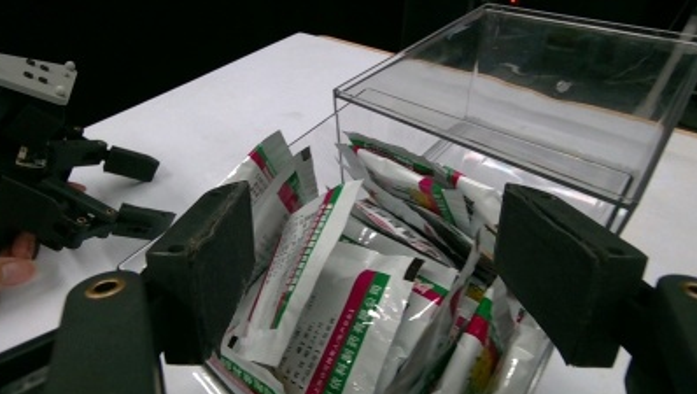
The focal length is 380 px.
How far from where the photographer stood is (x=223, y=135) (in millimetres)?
394

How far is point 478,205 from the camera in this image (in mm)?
195

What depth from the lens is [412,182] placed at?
0.195 m

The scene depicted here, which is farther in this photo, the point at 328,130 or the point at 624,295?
the point at 328,130

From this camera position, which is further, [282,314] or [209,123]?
[209,123]

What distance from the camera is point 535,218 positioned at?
8.5 centimetres

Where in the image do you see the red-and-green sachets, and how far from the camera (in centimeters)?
(342,307), 14.8 centimeters

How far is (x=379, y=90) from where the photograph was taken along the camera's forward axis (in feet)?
0.803

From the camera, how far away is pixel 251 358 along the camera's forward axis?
12.3cm

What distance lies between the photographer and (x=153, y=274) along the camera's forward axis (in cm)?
6.6

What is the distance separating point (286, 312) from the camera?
11.9cm

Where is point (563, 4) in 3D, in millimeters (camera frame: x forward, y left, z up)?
(1492, -845, 760)

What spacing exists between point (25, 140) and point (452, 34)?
29.5cm

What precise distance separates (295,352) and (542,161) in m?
0.129

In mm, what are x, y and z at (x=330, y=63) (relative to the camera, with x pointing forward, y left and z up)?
(508, 25, 178)

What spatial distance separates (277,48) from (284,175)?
1.484 ft

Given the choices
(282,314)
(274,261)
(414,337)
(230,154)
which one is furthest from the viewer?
(230,154)

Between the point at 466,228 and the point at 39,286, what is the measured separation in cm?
29.3
